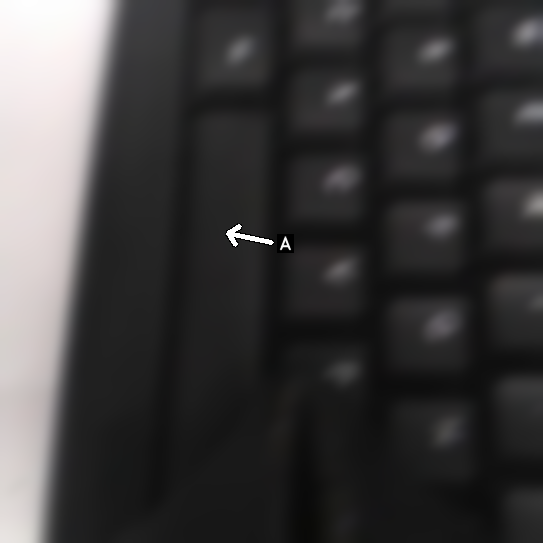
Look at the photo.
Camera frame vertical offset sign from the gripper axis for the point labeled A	up
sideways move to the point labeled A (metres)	0.014 left
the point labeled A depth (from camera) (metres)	0.141
